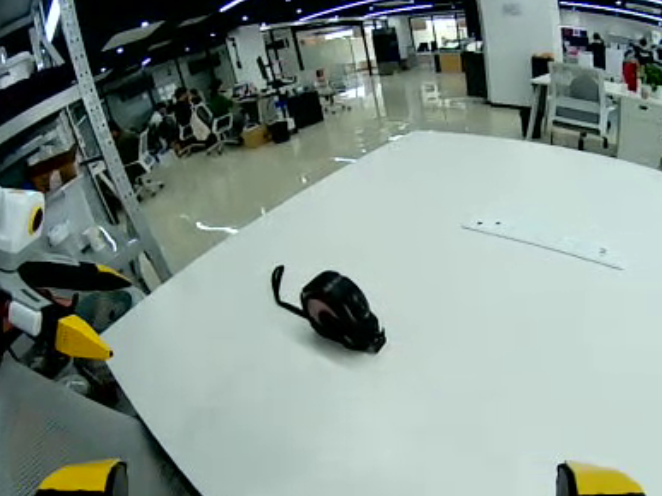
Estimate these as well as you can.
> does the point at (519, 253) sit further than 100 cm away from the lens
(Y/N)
N
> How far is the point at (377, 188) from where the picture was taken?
I'd estimate 83.9 cm.
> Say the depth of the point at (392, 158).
Approximately 101.4 cm.
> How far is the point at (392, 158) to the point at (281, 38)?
My estimate is 643.9 cm.
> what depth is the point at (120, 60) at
Maybe 535.4 cm.
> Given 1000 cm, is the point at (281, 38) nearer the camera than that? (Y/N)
Y
